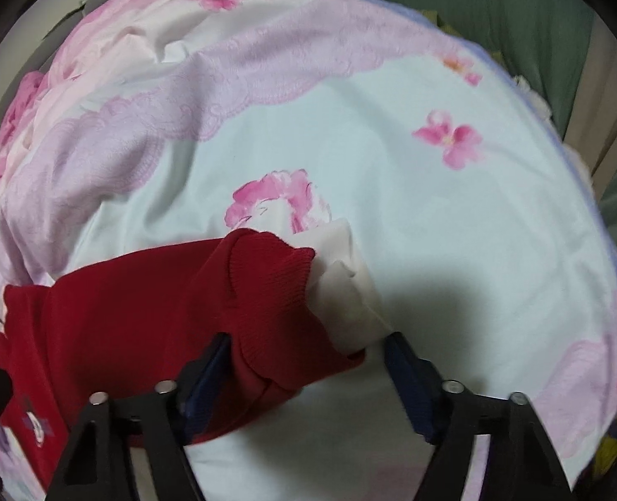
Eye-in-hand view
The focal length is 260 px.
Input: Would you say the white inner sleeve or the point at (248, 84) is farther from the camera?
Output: the point at (248, 84)
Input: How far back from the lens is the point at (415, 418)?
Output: 6.6 cm
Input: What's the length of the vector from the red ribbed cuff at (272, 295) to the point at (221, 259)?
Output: 3.4 cm
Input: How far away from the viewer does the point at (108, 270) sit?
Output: 12.9 cm
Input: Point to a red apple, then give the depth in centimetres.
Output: not found
